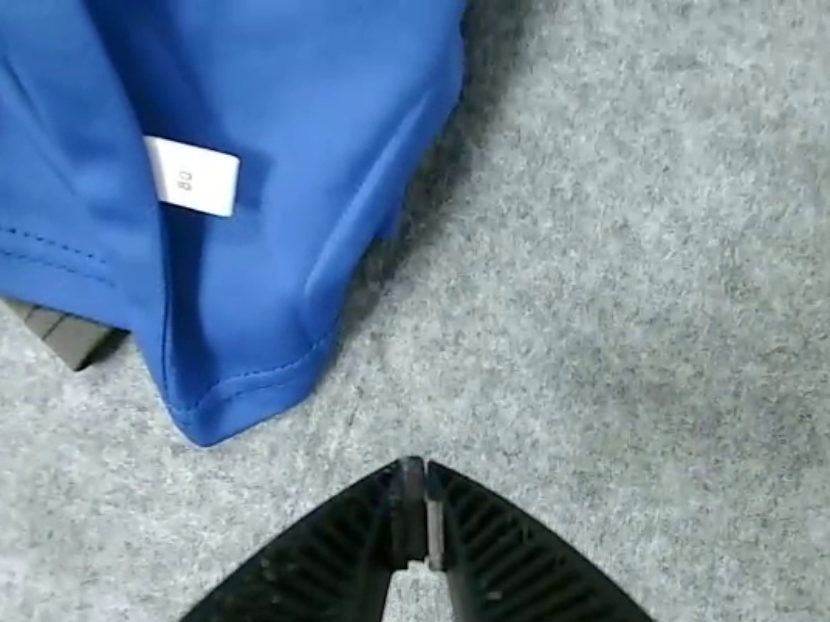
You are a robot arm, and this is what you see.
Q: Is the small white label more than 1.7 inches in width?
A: no
